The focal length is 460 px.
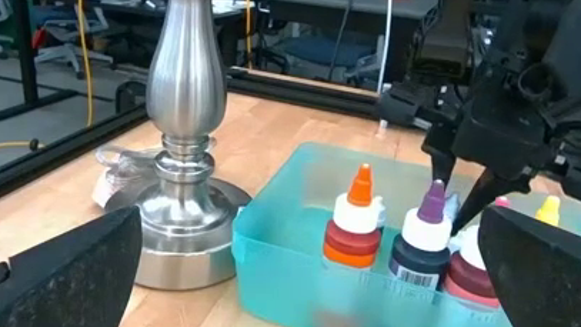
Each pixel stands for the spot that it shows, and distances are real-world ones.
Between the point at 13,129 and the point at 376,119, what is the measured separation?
226.8 centimetres

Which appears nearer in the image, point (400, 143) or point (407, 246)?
point (407, 246)

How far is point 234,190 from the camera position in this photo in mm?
419

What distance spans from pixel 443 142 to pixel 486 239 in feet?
0.916

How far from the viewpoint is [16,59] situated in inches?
136.58

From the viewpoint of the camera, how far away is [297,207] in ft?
1.522

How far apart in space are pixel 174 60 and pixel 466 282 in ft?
0.768

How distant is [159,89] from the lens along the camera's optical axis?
316 millimetres

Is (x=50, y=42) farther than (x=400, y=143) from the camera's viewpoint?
Yes

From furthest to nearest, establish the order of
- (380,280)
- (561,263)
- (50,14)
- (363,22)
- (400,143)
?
(50,14) > (363,22) > (400,143) > (380,280) > (561,263)

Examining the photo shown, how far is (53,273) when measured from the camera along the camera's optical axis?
0.237 ft

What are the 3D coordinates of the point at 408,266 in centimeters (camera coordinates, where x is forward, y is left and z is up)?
(29.4, -7.4, -6.4)

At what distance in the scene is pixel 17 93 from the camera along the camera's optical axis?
283.3 cm

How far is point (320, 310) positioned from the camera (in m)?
0.302

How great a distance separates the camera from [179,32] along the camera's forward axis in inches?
12.06

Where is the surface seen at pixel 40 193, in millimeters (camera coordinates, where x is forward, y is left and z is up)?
(431, 239, -29)

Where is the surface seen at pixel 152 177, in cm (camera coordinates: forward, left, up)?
(39.7, 12.1, -1.2)

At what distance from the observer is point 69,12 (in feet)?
10.921

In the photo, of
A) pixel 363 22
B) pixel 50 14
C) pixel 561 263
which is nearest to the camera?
pixel 561 263

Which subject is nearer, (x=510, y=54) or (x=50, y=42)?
(x=510, y=54)

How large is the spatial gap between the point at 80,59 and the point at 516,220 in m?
3.697

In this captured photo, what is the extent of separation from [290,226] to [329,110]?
392 mm

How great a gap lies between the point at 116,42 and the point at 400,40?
3.027m
